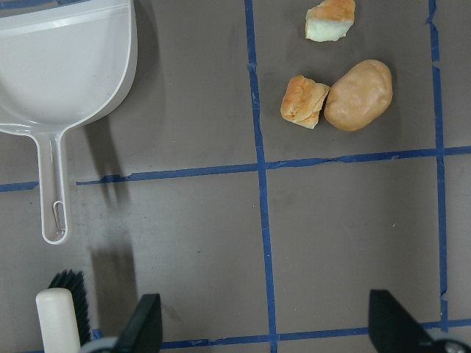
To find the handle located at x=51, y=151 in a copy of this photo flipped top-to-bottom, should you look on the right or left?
left
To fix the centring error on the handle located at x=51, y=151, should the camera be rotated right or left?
left
